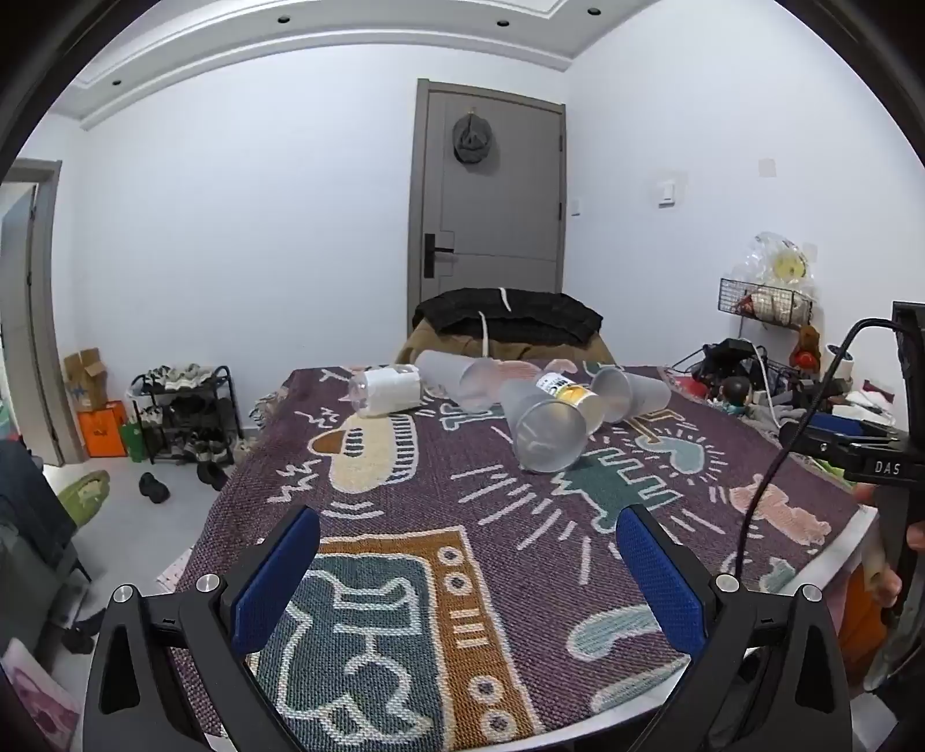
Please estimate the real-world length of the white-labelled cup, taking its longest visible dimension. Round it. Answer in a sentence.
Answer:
The overall length of the white-labelled cup works out to 11 cm.
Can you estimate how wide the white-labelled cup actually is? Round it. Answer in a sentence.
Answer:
The real width of the white-labelled cup is roughly 7 cm.
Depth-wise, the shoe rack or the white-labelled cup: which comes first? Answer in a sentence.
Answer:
The nearer to the camera, of the shoe rack and the white-labelled cup, is the white-labelled cup.
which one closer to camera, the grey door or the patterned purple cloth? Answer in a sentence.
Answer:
Between the grey door and the patterned purple cloth, the one that comes first in depth is the patterned purple cloth.
